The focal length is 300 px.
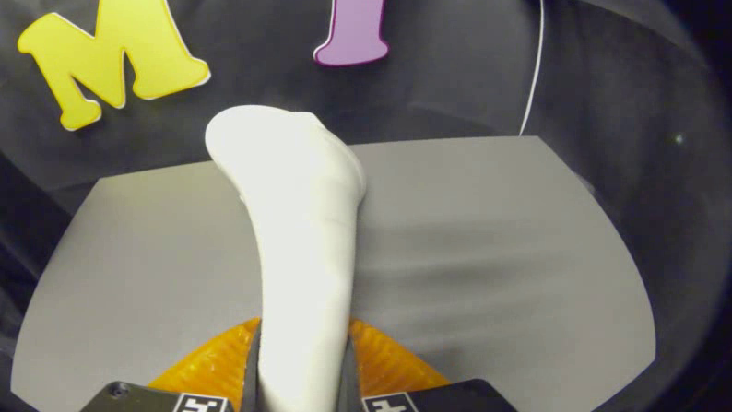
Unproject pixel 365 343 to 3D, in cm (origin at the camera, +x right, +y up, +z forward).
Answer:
(0.3, -6.6, 11.2)

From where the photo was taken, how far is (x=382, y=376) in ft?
0.292

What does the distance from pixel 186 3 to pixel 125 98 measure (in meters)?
0.242

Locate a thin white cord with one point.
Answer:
(537, 60)

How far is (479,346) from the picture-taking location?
0.135 m

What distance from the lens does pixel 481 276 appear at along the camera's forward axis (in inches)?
6.74

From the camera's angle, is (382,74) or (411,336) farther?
(382,74)

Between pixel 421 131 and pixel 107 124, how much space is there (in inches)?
26.00

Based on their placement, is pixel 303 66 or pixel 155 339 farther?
pixel 303 66

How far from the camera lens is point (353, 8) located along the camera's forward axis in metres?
0.395

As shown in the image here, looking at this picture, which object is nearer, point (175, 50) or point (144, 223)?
point (144, 223)

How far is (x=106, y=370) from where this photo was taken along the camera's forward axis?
9.6 centimetres

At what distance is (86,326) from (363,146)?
0.298m

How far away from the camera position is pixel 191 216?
205mm

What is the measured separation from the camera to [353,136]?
1.944ft

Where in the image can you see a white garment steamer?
(295, 235)

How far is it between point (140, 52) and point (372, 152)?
18.20 inches

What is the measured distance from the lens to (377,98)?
538 millimetres

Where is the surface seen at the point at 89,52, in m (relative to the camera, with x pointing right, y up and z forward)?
(-0.471, 0.328, 0.277)
